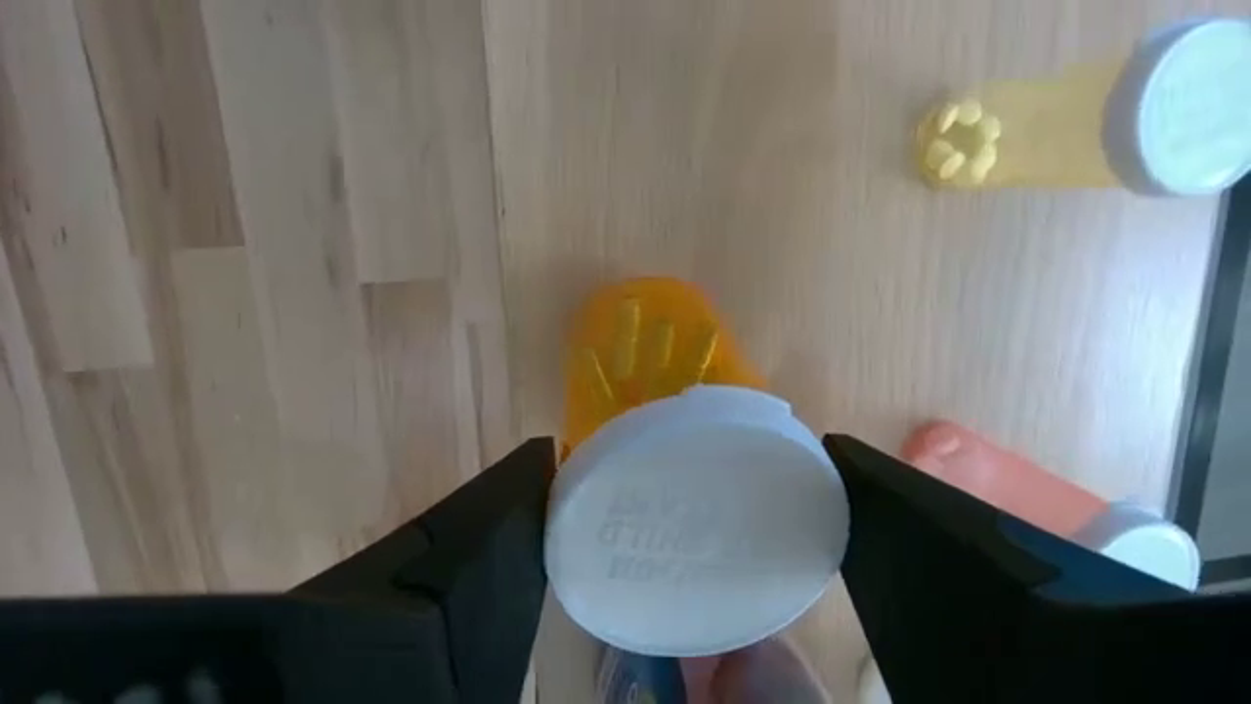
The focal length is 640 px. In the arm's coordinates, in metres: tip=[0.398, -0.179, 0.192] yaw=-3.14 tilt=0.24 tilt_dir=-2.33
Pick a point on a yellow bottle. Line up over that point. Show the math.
Yellow bottle: at (1066, 128)
Going straight down, the gripper lands at: (699, 460)
Offset right in the image: about 0.069 m
Offset up in the image: about 0.057 m
Image right, in the arm's axes = (cos(yaw), sin(yaw)) = (cos(-3.14), sin(-3.14)) = (-1.000, -0.002)
Image up, in the arm's axes = (-sin(yaw), cos(yaw)) = (0.002, -1.000)
Move = offset right * image right + offset up * image up = 0.069 * (-1.000, -0.002) + 0.057 * (0.002, -1.000) = (-0.069, -0.057) m
Goal = tip + move = (0.398, -0.179) + (-0.069, -0.057) = (0.329, -0.236) m
Length of the move = sqrt((-0.069)^2 + (-0.057)^2) = 0.089 m
Lined up before moving (within 0.02 m)? 0.089 >= 0.02, so no
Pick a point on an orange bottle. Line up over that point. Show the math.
Orange bottle: at (655, 362)
Going straight down, the gripper lands at: (699, 460)
Offset right in the image: about -0.004 m
Offset up in the image: about 0.014 m
Image right, in the arm's axes = (cos(yaw), sin(yaw)) = (cos(-3.14), sin(-3.14)) = (-1.000, -0.002)
Image up, in the arm's axes = (-sin(yaw), cos(yaw)) = (0.002, -1.000)
Move = offset right * image right + offset up * image up = -0.004 * (-1.000, -0.002) + 0.014 * (0.002, -1.000) = (0.004, -0.014) m
Goal = tip + move = (0.398, -0.179) + (0.004, -0.014) = (0.402, -0.193) m
Length of the move = sqrt(0.004^2 + (-0.014)^2) = 0.015 m
Lined up before moving (within 0.02 m)? 0.015 < 0.02, so yes
